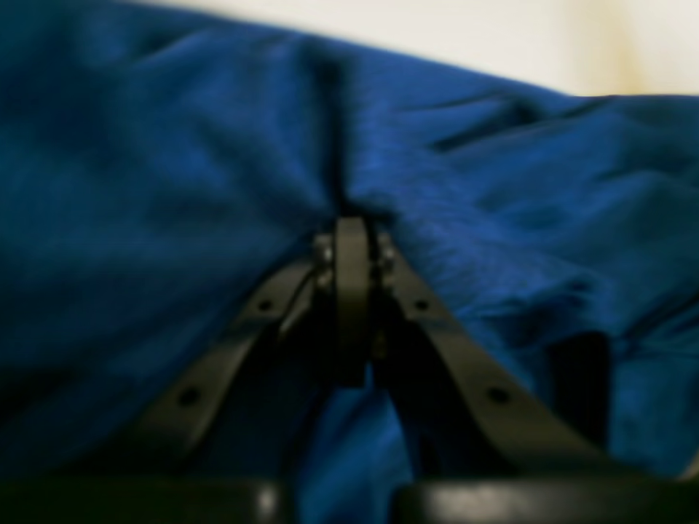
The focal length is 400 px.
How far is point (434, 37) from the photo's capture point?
0.485 feet

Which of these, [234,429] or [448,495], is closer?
[448,495]

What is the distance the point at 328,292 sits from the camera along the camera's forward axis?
0.097m

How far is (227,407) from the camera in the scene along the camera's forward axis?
64mm

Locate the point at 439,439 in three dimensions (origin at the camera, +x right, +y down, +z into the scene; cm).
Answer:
(1.6, 3.2, 7.1)

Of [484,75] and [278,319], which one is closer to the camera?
[278,319]

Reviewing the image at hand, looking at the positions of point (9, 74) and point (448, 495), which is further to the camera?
point (9, 74)

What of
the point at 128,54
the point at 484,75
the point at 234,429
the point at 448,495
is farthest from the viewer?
the point at 484,75

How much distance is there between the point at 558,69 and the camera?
0.172m

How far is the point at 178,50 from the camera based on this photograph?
0.355 ft

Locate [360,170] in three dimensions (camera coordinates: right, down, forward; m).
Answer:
(0.003, -0.027, 0.117)

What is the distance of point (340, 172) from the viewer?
0.118m

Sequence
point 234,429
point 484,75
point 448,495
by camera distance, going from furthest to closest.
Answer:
point 484,75 → point 234,429 → point 448,495

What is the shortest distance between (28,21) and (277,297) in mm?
91

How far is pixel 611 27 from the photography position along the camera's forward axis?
0.186m

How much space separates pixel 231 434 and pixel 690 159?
24.7 centimetres

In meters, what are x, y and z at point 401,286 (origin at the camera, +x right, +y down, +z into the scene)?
(0.012, 0.006, 0.090)

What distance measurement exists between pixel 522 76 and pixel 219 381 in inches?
6.56

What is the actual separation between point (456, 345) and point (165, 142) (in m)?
0.088

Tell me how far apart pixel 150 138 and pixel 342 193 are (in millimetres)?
53

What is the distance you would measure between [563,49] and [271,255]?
160 millimetres

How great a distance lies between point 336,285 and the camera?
0.097 m

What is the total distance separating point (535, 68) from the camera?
166mm
